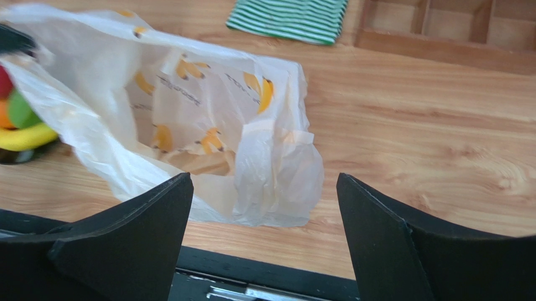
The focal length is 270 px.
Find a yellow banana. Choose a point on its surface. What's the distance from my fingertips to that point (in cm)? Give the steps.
Where the fingertips would meet: pixel (263, 180), depth ≈ 14.9 cm
Yellow banana: pixel (25, 139), depth ≈ 44.1 cm
Ahead = object depth - fingertip depth = 44.1 - 14.9 = 29.2 cm
Right of the fingertips ≈ -39.5 cm
Down from the fingertips ≈ -3.4 cm
Straight-line distance = √(ahead² + right² + down²) = √(29.2² + (-39.5)² + (-3.4)²) = 49.2 cm
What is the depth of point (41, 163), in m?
0.490
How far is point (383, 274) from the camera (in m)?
0.091
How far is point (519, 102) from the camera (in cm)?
39.4
